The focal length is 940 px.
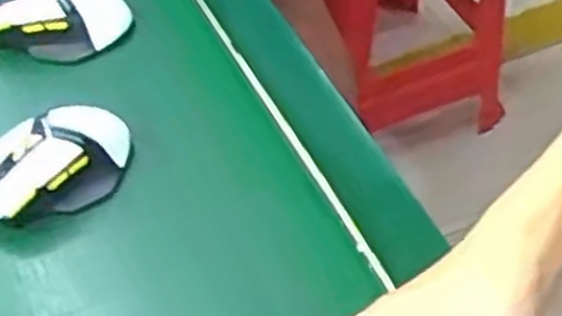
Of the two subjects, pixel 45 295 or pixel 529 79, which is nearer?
pixel 45 295

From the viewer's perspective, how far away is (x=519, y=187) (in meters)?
0.383

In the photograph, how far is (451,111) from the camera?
5.265ft

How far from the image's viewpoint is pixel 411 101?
1492 millimetres

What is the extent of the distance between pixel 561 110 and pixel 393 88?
1.058 feet

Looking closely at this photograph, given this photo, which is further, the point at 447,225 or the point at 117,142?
the point at 447,225

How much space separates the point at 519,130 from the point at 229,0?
875mm

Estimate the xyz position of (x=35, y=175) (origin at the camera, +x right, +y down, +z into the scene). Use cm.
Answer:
(-16.2, 1.1, 61.7)

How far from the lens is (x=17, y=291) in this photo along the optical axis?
600 millimetres

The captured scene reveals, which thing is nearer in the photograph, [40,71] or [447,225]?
[40,71]

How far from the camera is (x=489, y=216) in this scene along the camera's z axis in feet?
1.259

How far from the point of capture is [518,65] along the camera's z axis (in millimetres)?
1737

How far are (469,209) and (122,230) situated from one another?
0.927 metres

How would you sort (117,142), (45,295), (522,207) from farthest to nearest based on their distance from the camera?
(117,142) → (45,295) → (522,207)

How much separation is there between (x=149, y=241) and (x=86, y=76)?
0.506 ft

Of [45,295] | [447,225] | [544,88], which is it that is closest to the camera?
[45,295]

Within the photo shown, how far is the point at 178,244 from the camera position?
2.088 feet

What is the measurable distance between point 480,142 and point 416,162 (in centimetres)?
11.1

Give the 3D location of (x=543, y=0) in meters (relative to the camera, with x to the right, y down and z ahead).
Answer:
(0.513, -0.308, 1.857)

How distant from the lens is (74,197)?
2.085 feet

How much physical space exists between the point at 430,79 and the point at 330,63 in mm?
214

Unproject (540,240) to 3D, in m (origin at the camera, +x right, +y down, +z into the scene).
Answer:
(0.100, 0.032, 0.366)

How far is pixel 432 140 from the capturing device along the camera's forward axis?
63.22 inches
